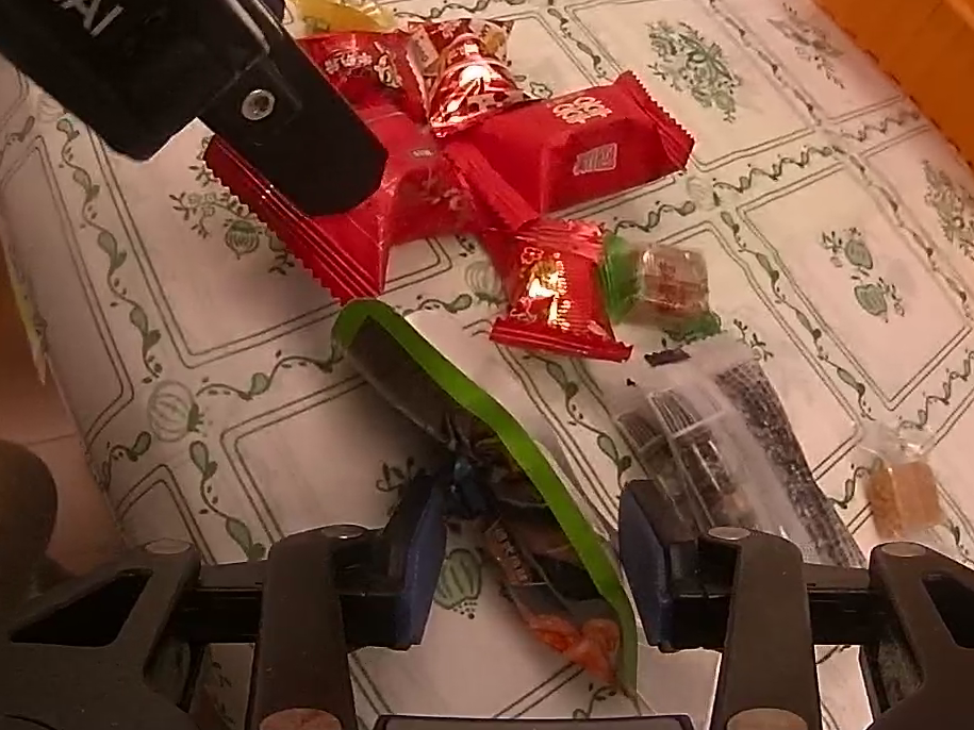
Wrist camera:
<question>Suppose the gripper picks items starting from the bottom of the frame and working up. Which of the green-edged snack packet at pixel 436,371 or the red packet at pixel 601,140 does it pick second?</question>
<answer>the red packet</answer>
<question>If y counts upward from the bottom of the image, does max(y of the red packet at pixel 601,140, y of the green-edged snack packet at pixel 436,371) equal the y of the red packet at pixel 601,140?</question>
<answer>yes</answer>
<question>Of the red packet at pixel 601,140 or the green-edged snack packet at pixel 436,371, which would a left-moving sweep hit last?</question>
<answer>the green-edged snack packet</answer>
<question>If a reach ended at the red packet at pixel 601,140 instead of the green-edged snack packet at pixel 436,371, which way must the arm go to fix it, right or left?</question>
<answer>left</answer>
